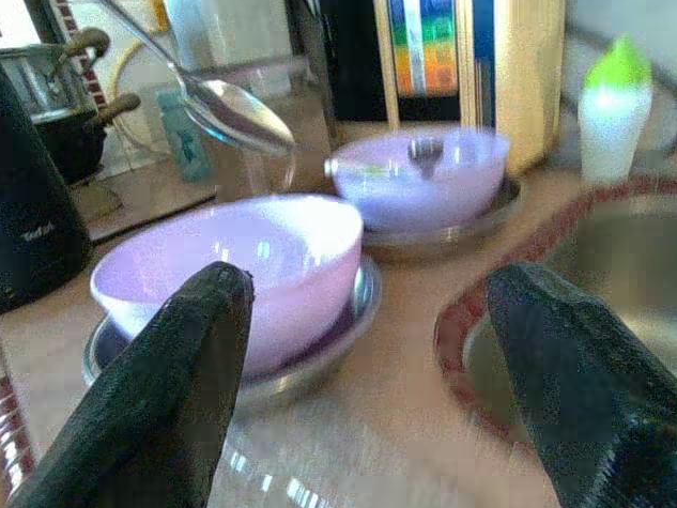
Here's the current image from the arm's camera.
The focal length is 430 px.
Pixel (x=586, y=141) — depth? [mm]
390 millimeters

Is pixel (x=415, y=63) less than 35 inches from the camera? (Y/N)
Y

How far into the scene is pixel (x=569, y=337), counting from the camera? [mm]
68 millimeters

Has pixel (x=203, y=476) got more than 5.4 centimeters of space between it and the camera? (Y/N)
Y

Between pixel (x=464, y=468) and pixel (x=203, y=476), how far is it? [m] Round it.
0.13 meters

